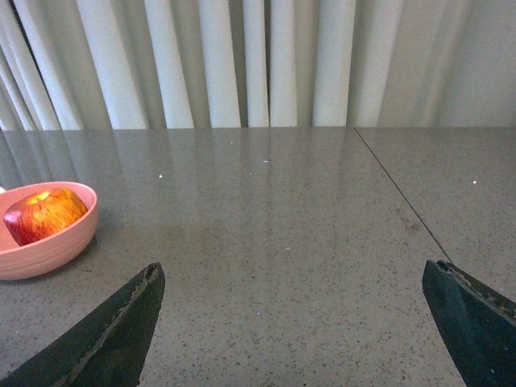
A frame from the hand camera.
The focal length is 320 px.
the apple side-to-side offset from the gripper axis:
left by 21.6 centimetres
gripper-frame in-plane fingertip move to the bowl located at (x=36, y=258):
left by 20.8 centimetres and down by 12.1 centimetres
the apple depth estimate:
30.5 centimetres
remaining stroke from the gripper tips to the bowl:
14.3 centimetres
